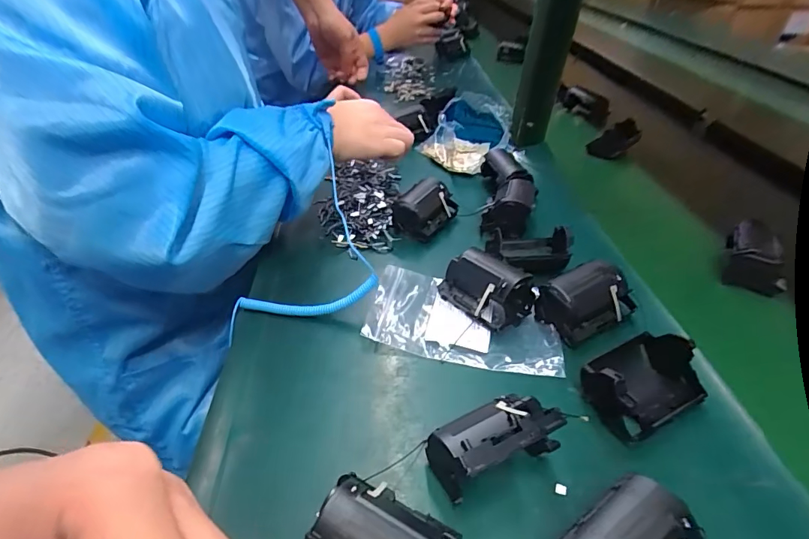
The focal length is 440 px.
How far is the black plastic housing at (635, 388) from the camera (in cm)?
29.5
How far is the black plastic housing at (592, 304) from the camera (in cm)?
35.4
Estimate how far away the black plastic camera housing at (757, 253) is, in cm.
41.4
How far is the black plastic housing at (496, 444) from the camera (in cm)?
25.9
